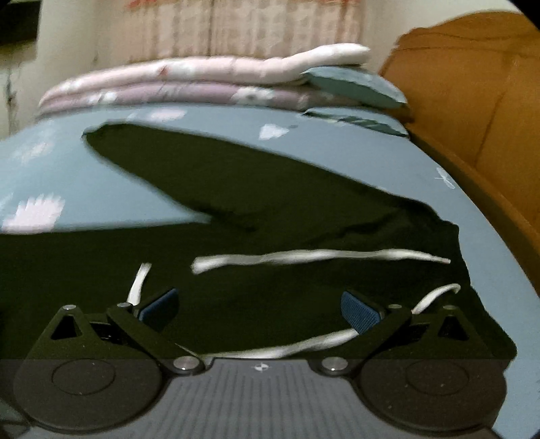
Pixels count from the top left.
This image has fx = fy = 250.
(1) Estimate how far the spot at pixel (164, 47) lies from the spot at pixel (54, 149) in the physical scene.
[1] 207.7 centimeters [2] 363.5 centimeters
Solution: 1
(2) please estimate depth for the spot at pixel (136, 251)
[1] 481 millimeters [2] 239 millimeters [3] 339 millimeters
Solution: 2
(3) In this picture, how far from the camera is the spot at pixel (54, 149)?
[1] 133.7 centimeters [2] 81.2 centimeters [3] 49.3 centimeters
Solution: 3
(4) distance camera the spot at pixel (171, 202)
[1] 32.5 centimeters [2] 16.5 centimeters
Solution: 1
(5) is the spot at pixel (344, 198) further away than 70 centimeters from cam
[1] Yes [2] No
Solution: 2
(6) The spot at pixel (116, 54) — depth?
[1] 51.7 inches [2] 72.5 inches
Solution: 2
